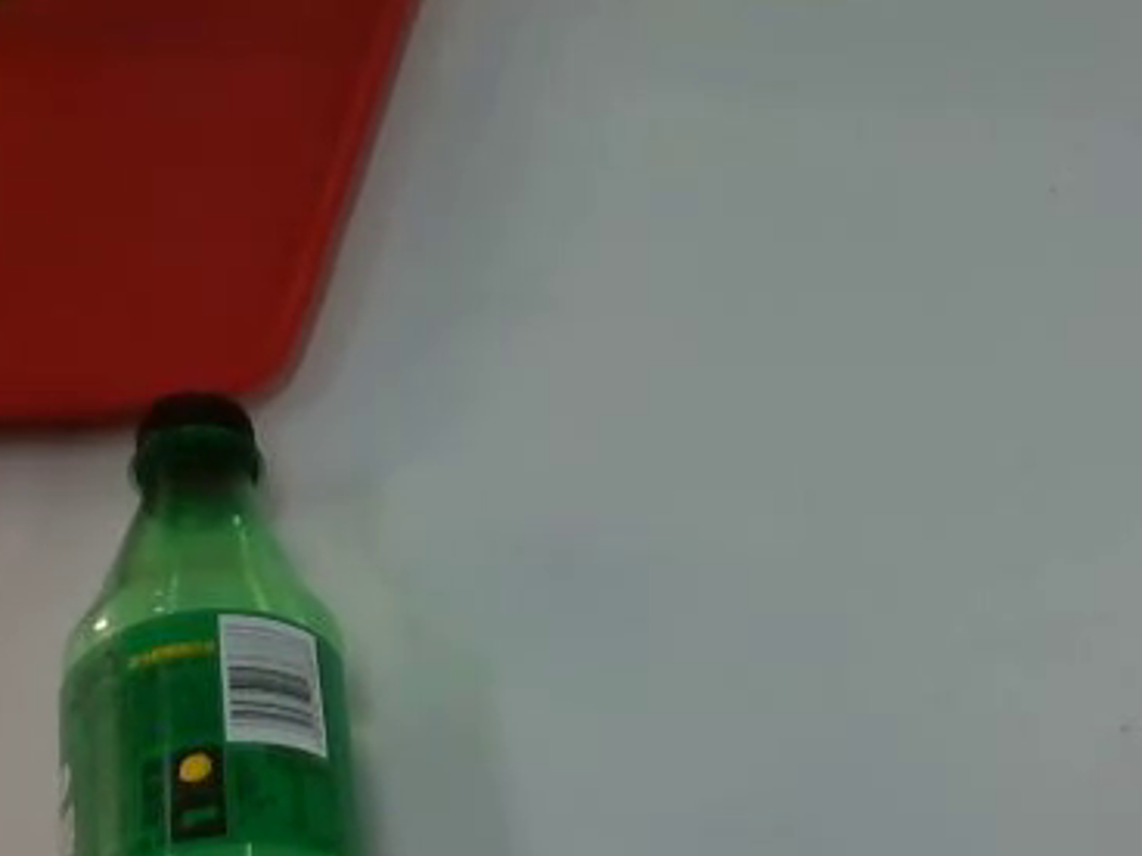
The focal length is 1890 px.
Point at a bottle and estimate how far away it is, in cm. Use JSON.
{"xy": [212, 845], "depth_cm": 37.3}
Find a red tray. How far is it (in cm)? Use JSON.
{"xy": [48, 209], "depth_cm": 57.1}
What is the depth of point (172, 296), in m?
0.547
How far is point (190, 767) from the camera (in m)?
0.384
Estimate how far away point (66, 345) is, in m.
0.535
